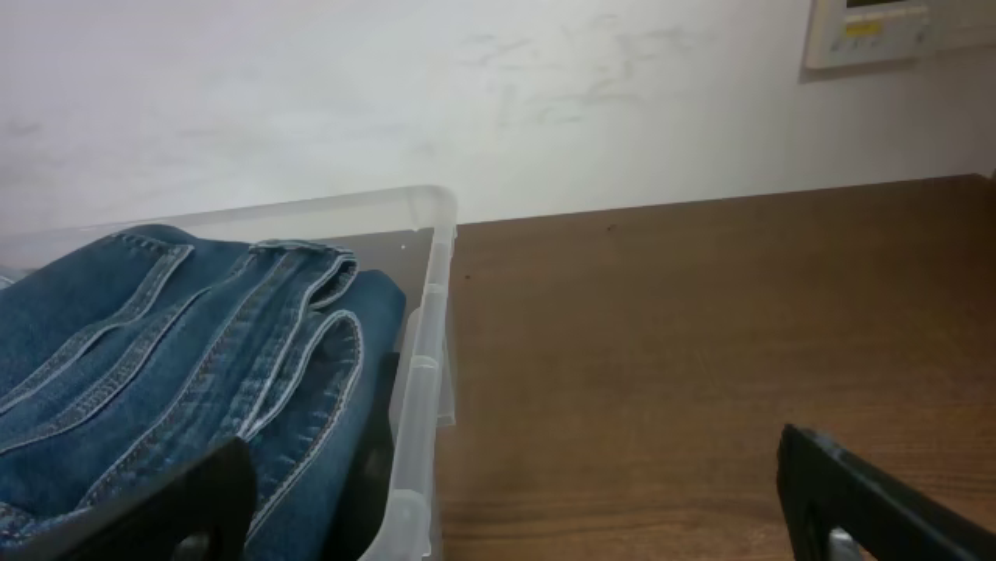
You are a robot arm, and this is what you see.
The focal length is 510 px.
- Operator question: is the blue garment at (181, 337) on the right of the gripper? Write 1 for yes and 0 for no.
- 0
- find the forward offset of the blue garment at (181, 337) from the fingertips along the gripper's pointing direction
In inches, please.
- 5.5 inches
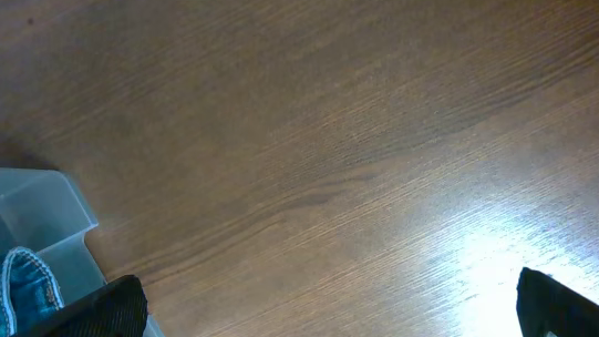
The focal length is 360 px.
- Operator question: is the blue garment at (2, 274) on the right of the gripper? Write 1 for yes and 0 for no.
- 0
- find the forward offset of the blue garment from the fingertips along the gripper's pointing direction
In inches, please.
- 4.3 inches
